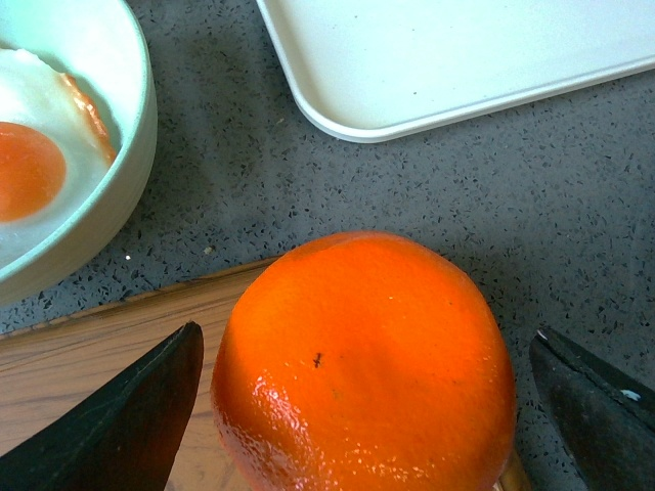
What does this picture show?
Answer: It shows a close view of an orange fruit-like object between dark gripper fingers, with a bowl, a tray and a wooden board nearby.
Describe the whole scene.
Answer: A large, shiny orange fruit-like object sits between two dark gripper fingers, above a wooden board. A pale green bowl with a fried egg is at the left, and part of a white tray is at the top. They are on a dark grey speckled surface.
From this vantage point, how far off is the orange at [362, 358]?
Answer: 78 millimeters
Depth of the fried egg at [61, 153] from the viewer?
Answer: 147 millimeters
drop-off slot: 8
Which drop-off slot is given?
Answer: Slot 8
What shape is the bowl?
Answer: The bowl is round.
